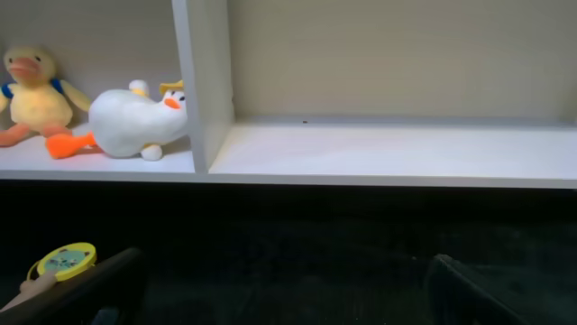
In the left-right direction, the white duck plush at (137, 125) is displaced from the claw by sixteen centimetres to the left.
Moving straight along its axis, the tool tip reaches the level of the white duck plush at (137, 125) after twenty-one centimetres.
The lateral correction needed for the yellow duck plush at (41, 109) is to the left.
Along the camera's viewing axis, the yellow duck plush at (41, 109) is thirty-six centimetres out.
